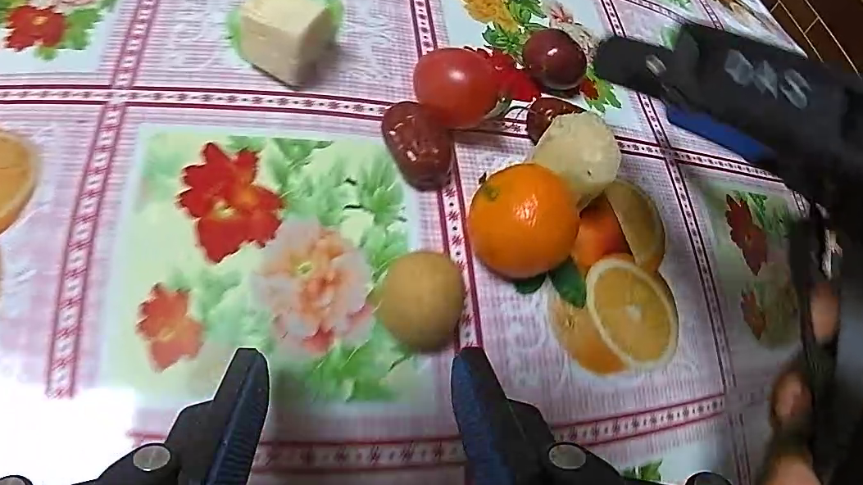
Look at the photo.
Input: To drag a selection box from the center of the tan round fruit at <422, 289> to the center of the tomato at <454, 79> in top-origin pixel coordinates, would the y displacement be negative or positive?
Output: Negative.
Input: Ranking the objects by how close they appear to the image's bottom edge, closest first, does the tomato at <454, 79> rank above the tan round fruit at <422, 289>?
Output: No.
